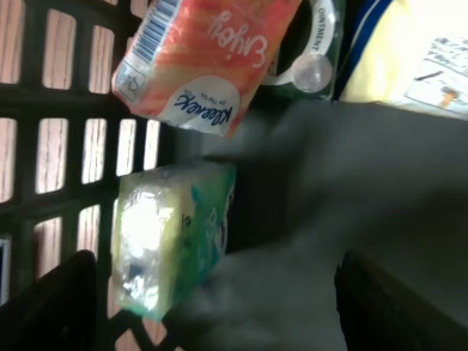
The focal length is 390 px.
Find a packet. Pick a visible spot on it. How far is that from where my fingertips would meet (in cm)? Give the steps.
Where the fingertips would meet: pixel (210, 273), depth: about 9.5 cm
Packet: pixel (190, 73), depth: about 14.7 cm
Forward = object depth - fingertip depth = 14.7 - 9.5 = 5.2 cm
Right of the fingertips: about -0.8 cm
Down from the fingertips: about -5.7 cm
Straight-line distance = sqrt(forward^2 + right^2 + down^2) = sqrt(5.2^2 + (-0.8)^2 + (-5.7)^2) = 7.8 cm
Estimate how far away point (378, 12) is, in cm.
17.0
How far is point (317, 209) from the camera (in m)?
0.20
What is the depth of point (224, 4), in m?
0.14
